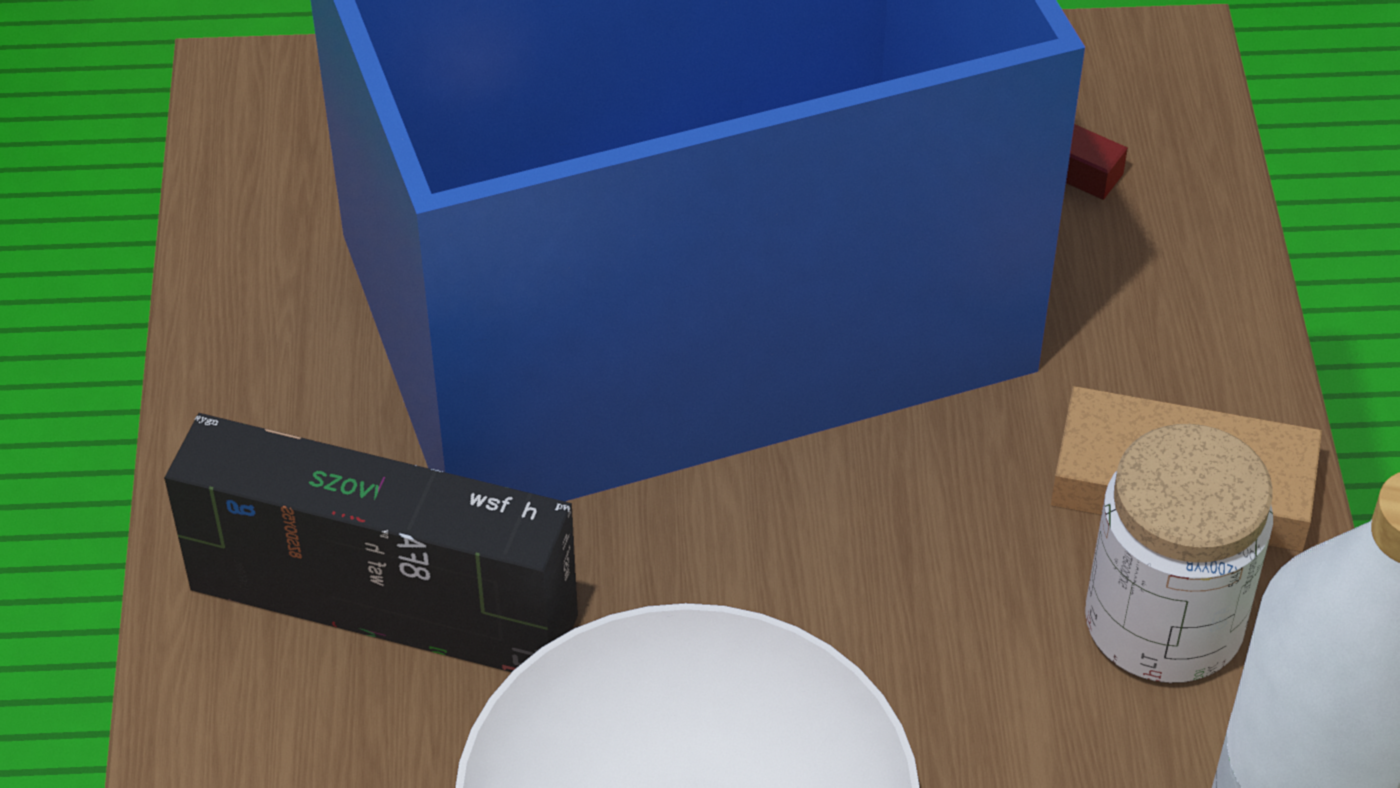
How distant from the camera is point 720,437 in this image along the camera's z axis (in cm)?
136.9

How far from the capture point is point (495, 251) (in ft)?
3.99

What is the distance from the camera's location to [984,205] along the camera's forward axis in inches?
51.35

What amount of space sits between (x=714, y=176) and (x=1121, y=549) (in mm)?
239

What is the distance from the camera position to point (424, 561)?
1254mm

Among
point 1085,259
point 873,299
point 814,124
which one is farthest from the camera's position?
point 1085,259

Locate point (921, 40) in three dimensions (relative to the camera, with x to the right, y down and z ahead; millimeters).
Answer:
(110, -176, 1429)

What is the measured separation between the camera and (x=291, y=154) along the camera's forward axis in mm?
1509

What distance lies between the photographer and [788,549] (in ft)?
4.42

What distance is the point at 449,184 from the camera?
1.46 m

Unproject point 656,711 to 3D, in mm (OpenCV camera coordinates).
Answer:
(-19, 140, 1271)

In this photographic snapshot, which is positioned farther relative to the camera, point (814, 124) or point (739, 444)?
point (739, 444)

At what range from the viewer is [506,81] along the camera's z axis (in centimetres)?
141.7

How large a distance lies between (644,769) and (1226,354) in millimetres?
375

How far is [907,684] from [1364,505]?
994 millimetres

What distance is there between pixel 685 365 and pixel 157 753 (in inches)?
11.57

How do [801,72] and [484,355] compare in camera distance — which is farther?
[801,72]
